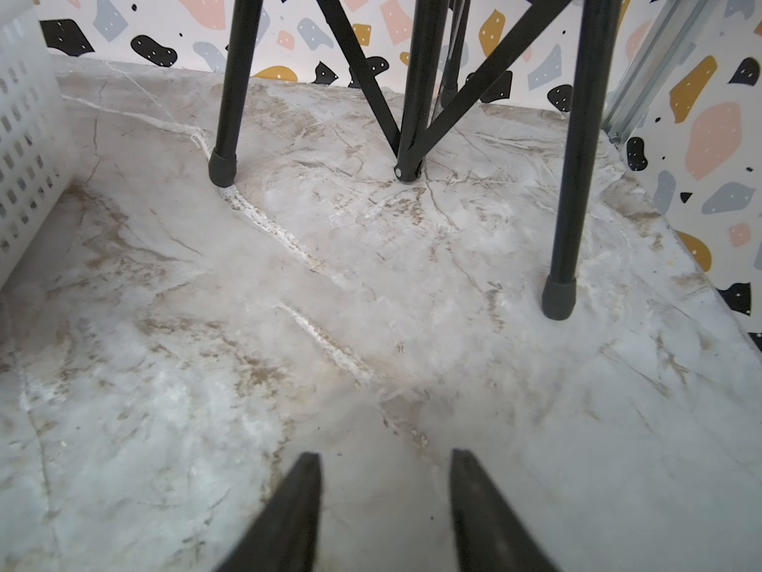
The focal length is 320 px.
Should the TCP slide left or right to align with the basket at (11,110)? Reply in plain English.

Left for the basket at (11,110).

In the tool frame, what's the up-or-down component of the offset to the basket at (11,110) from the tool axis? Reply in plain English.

Offset is 8.9 centimeters up.

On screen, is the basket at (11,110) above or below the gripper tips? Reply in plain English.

The basket at (11,110) appears above the gripper tips in the shot.

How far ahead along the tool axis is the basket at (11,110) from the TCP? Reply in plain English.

Around 12.0 centimeters to go.

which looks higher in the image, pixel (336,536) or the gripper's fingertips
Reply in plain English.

In the image, the gripper's fingertips appear higher than pixel (336,536).

